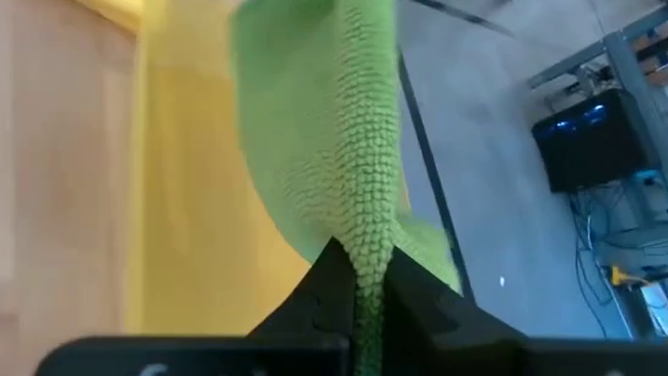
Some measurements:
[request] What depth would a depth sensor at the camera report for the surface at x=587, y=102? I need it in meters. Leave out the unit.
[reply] 2.31
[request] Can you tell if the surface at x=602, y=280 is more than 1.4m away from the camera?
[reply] yes
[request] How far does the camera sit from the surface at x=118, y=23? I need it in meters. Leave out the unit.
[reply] 0.26
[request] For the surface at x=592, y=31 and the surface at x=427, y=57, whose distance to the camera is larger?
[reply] surface at x=592, y=31
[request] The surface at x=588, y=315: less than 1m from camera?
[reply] no
